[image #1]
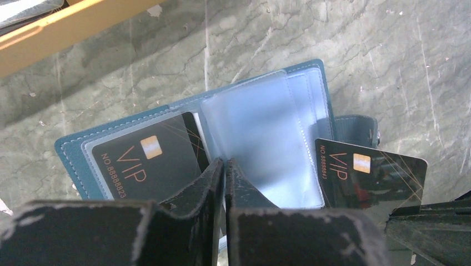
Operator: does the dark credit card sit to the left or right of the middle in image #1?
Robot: Left
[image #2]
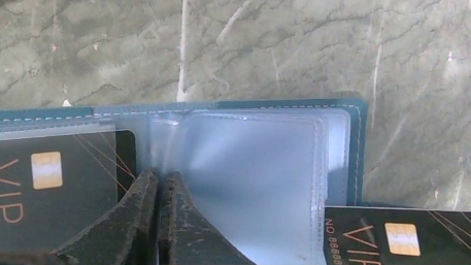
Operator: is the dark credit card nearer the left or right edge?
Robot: Right
